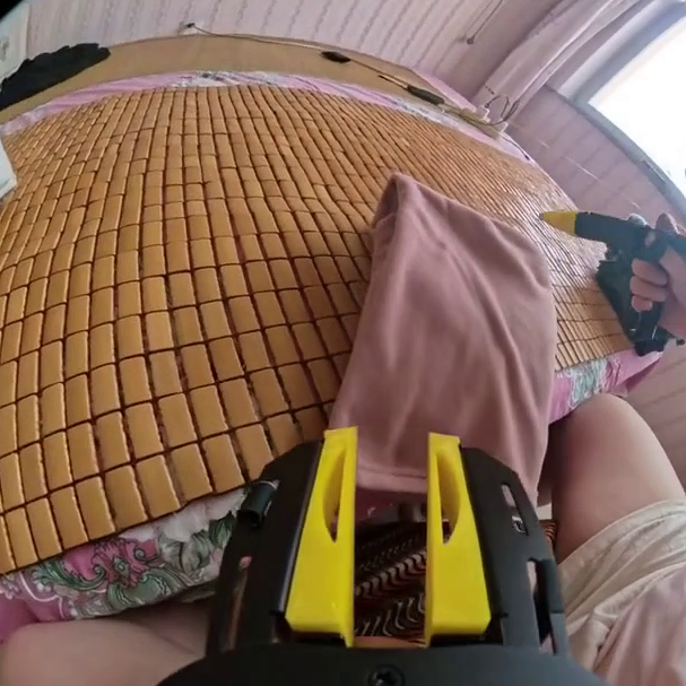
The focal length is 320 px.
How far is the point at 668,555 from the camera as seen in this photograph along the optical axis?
5.42 inches

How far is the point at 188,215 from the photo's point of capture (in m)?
0.331

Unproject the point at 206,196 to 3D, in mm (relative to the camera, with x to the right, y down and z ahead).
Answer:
(-167, -183, 362)

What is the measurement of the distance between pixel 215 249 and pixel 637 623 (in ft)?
1.584

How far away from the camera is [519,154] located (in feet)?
3.647

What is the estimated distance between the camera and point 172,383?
8.96 inches

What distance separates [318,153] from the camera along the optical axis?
0.503m

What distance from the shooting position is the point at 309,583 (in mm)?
58

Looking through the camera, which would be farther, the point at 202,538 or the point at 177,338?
the point at 177,338

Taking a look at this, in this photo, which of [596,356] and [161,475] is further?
[596,356]

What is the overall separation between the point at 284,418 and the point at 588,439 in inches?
16.07

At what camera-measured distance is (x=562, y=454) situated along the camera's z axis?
0.370m

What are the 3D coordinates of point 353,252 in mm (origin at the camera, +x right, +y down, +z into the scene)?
(10, -105, 371)

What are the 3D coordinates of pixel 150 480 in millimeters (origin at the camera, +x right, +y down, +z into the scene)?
(-134, 83, 183)

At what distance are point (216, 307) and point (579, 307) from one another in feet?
2.070

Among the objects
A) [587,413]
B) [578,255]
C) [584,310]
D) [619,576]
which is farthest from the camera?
[578,255]

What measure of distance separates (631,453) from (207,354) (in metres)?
0.488

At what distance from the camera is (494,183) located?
28.61 inches

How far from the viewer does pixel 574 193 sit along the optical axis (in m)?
1.419

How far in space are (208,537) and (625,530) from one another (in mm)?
383

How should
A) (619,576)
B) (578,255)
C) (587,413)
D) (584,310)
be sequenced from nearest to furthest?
(619,576), (587,413), (584,310), (578,255)

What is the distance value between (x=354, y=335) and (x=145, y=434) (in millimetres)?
195
